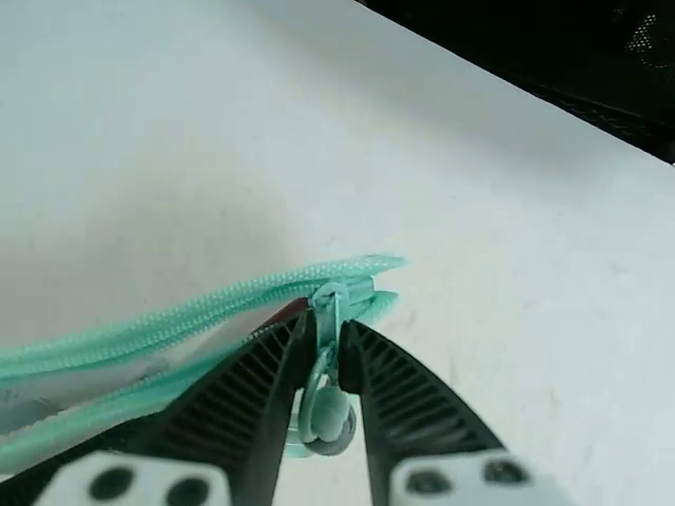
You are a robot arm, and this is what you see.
Q1. In this picture, how far from the camera is the point at (426, 90) in centimeters? Digits only.
A1. 41.7

Q2. Which has the larger distance to the camera, the point at (30, 249) or the point at (384, 97)?
A2. point at (384, 97)

Q3. What is the depth value of the point at (264, 380) in centimeters? Digits only.
A3. 10.6

Q4. Does the gap between the lens and the point at (116, 246) exceed 80cm? True or false?
A4. false

